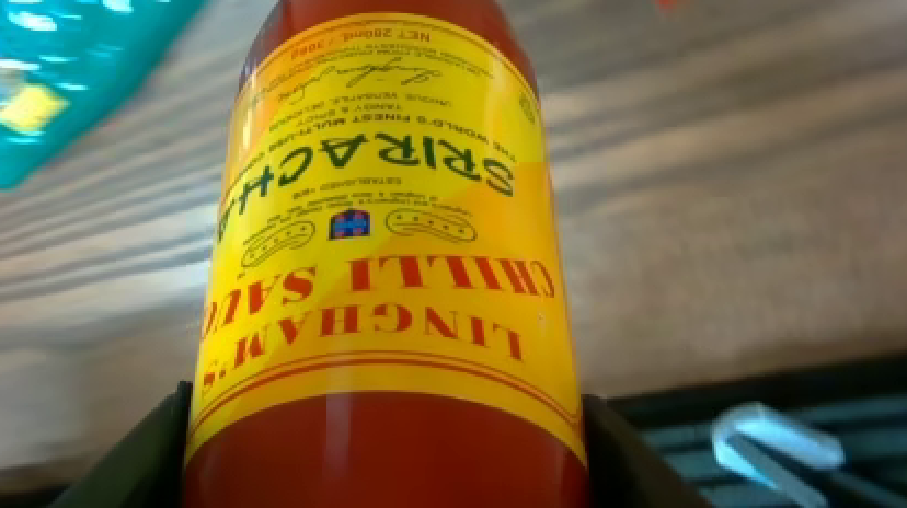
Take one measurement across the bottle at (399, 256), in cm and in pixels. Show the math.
Real size ~ 4.7 cm
Endpoints: (213, 256), (557, 256)
Size in pixels = 557 - 213 = 344 px
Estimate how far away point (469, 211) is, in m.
0.090
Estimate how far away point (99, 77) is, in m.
0.234
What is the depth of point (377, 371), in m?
0.075
